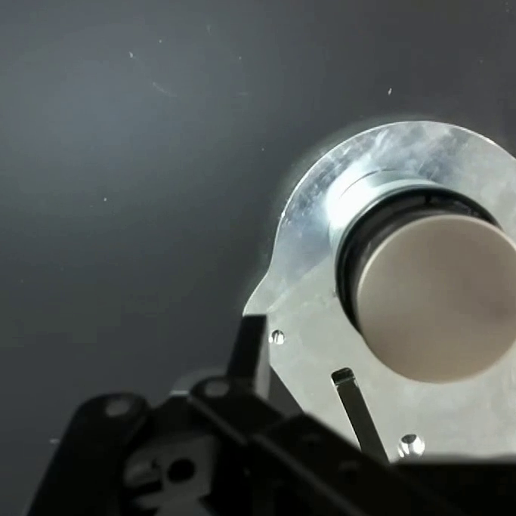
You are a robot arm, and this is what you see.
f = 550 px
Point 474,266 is 137 mm above the tabletop.
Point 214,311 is 0 mm above the tabletop.
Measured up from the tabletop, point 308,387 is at 20 mm.
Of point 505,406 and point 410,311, point 505,406 is lower.
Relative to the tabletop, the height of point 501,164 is 20 mm.
